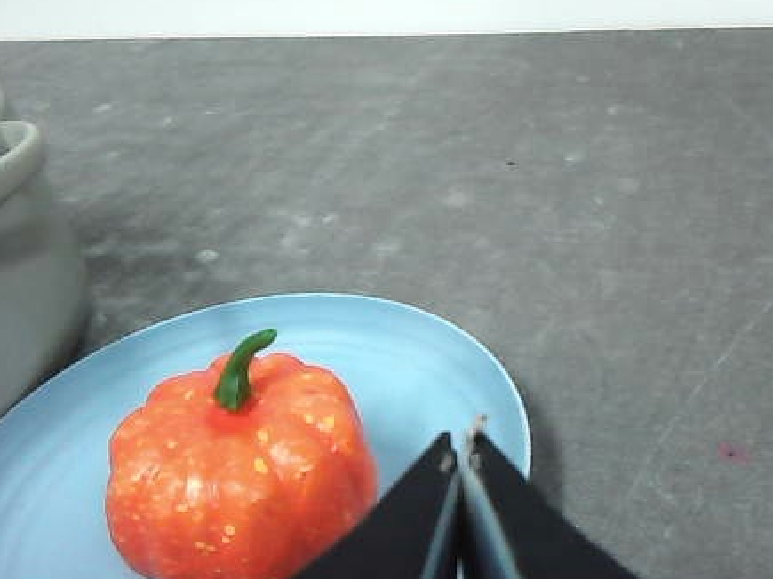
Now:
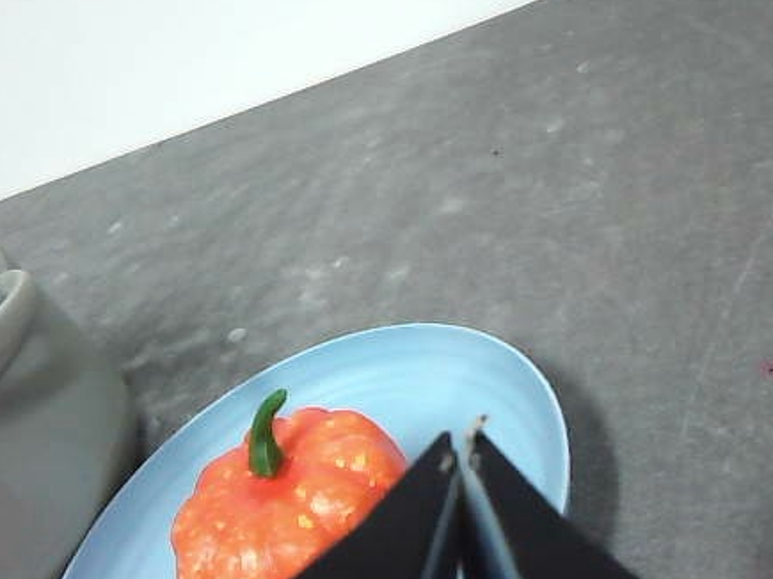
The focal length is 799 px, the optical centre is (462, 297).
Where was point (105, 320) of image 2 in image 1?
[69, 198]
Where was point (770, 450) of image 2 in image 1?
[712, 529]
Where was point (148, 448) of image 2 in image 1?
[89, 341]
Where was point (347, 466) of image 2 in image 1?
[314, 423]
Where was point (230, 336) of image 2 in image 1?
[199, 255]
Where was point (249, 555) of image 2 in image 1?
[194, 482]
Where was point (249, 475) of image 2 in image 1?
[211, 402]
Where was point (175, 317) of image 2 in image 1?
[145, 218]
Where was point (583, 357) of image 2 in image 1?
[553, 387]
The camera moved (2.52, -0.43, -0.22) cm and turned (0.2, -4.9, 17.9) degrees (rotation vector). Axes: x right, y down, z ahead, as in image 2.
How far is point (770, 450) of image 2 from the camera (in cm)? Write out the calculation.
Same point in image 1: (712, 529)
Lens distortion: small
Corrected for the turn = (712, 529) rotated by (-0.2, 4.9, -17.9) degrees = (851, 438)
Disparity in x = 851 − 770 = 81 px
Pixels from centre = 851 − 462 = 389 px
Depth = (focal length × move right − pixels from centre × move ahead) ÷ disparity = (799 × 2.52 − 389 × (-0.22)) ÷ 81 = (2013.48 − (-85.58)) ÷ 81 = 2099.06 ÷ 81 = 25.9 cm
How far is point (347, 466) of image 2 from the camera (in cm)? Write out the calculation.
Same point in image 1: (314, 423)
Lens distortion: small
Corrected for the turn = (314, 423) rotated by (-0.2, 4.9, -17.9) degrees = (428, 453)
Disparity in x = 428 − 347 = 81 px
Pixels from centre = 428 − 462 = -34 px
Depth = (focal length × move right − pixels from centre × move ahead) ÷ disparity = (799 × 2.52 − (-34) × (-0.22)) ÷ 81 = (2013.48 − 7.48) ÷ 81 = 2006 ÷ 81 = 24.8 cm
